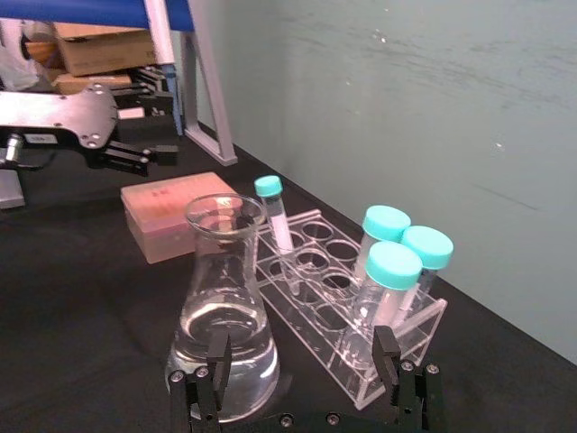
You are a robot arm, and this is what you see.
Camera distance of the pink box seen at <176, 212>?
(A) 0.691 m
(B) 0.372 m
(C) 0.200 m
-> B
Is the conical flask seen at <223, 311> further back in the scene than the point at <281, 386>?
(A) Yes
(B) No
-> B
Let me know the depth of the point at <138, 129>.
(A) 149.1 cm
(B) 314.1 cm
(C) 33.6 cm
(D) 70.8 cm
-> D
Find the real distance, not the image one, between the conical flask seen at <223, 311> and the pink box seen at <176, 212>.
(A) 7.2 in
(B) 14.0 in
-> A
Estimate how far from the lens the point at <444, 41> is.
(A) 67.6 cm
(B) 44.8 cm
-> A
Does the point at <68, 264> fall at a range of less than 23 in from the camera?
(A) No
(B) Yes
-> B
